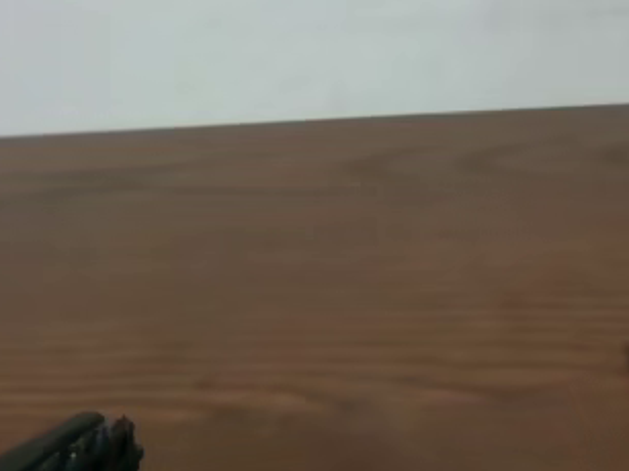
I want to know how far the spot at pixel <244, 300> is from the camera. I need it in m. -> 0.410
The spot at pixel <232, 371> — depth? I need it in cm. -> 36.1
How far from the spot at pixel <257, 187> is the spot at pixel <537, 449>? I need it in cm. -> 31.3
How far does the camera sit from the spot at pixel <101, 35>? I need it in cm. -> 61.1
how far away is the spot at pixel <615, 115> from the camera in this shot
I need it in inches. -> 22.2
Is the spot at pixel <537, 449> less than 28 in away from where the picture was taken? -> yes
